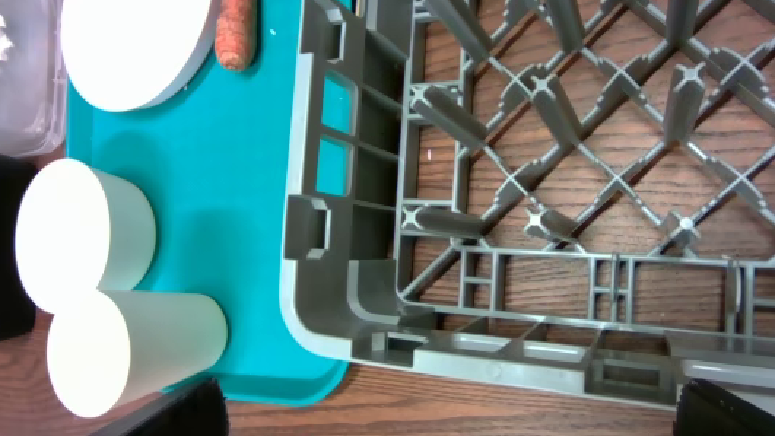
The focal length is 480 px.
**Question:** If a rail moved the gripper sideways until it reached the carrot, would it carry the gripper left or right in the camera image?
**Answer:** left

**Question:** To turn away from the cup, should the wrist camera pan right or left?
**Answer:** right

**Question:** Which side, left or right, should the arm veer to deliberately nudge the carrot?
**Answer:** left

